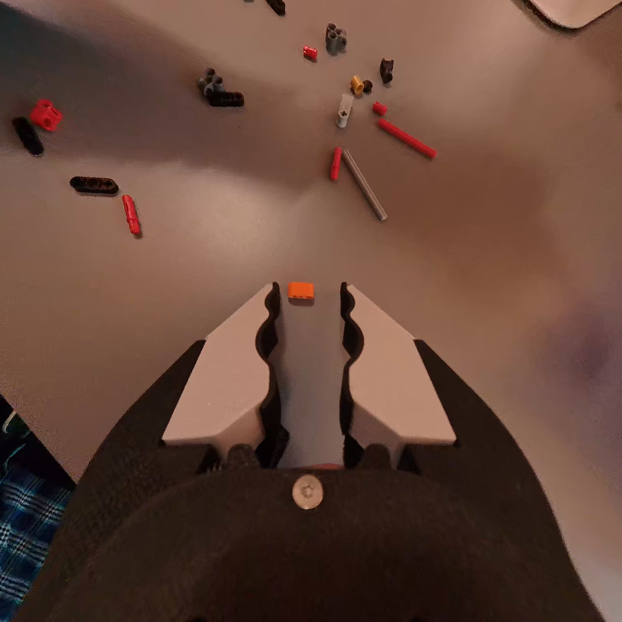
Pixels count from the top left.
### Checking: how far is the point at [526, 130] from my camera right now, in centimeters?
20.8 centimeters.

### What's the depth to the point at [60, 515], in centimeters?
18.4 centimeters.

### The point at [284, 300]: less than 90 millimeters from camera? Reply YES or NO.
NO.

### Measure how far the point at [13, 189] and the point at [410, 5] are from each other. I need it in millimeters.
324 millimeters.

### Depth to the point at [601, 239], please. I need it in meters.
0.195 meters.

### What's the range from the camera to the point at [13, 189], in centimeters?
14.9 centimeters.

